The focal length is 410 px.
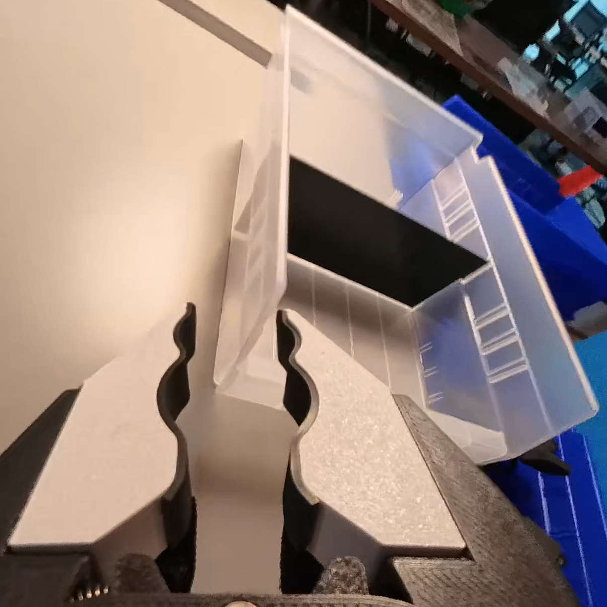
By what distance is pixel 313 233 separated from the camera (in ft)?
1.076

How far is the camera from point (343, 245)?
1.112 ft

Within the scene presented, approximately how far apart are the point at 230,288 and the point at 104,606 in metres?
0.236

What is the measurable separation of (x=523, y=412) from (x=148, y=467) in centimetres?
27.7

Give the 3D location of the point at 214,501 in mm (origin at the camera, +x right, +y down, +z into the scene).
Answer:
(-48, 106, 201)

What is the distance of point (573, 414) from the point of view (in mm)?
264

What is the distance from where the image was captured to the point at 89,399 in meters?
0.084

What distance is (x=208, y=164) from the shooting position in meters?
0.354

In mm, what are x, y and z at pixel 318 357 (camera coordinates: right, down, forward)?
(3, 15, 110)

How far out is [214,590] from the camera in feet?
0.584

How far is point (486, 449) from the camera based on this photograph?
0.905 ft

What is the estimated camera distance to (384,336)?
1.177 ft

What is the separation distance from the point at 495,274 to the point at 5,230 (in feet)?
1.126

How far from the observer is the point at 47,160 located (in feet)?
0.851

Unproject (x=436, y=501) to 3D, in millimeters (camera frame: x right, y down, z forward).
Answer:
(23, 35, 73)

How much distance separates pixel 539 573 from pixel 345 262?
0.300 metres
